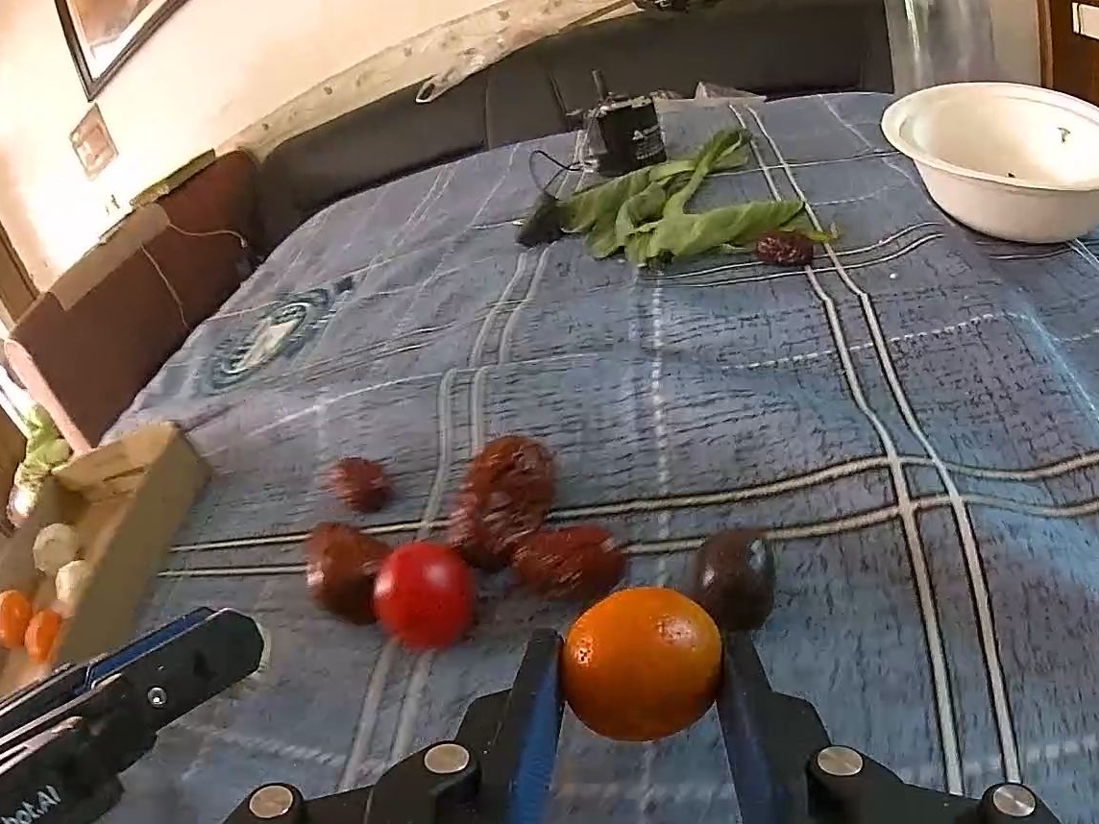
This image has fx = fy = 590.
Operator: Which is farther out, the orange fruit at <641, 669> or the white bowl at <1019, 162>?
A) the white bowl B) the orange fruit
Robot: A
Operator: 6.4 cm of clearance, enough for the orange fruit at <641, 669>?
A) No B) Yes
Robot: B
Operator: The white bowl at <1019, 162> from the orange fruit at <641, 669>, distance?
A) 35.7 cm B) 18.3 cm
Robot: A
